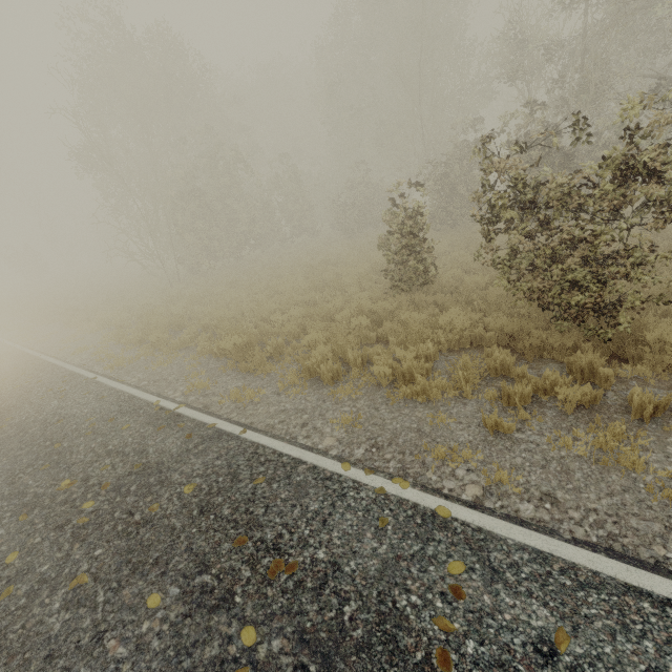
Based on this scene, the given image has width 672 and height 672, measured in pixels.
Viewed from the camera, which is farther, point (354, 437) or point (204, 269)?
point (204, 269)

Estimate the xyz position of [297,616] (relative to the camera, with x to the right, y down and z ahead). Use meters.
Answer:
(-0.31, 2.25, 2.69)

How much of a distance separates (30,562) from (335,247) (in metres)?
18.9

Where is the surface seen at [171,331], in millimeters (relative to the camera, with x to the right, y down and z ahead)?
(-5682, -163, 11617)

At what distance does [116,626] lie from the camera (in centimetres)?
286

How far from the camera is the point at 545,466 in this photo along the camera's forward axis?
3805 mm

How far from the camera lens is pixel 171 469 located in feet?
15.3

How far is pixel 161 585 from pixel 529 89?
22346 mm

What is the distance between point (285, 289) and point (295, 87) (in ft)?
105

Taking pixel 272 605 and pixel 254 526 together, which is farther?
pixel 254 526

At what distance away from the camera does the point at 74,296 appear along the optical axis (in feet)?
70.5

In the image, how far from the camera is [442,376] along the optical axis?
5867 millimetres

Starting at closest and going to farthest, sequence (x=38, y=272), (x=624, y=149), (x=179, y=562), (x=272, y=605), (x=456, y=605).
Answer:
(x=456, y=605) < (x=272, y=605) < (x=179, y=562) < (x=624, y=149) < (x=38, y=272)

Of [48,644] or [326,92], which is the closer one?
[48,644]

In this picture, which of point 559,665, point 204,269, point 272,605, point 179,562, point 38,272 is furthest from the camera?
point 38,272

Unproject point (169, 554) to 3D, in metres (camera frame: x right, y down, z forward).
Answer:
(-1.69, 2.22, 3.41)

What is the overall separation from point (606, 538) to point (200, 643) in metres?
3.53

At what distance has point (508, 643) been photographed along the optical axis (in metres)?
2.32

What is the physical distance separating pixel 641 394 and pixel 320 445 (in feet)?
13.4

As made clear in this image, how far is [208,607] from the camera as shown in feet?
9.44

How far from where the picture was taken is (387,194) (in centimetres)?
2439

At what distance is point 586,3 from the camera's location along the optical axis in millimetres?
11859

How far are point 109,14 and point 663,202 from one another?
82.6ft
